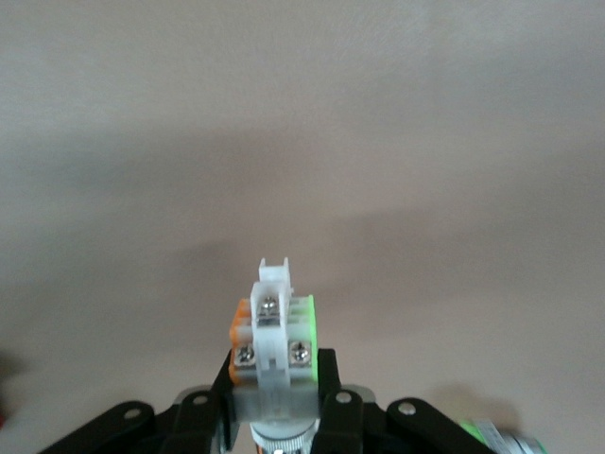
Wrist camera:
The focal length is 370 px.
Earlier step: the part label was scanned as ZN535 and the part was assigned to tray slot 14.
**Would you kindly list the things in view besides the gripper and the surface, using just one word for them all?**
Connectors

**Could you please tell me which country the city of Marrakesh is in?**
Morocco

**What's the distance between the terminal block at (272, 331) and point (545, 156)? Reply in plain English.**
~6.9 inches

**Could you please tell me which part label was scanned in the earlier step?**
ZN535

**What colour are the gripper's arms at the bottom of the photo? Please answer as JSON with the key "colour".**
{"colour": "black"}

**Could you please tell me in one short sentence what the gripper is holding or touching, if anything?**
The gripper is holding a white plastic part with metal screws and orange and green sides.

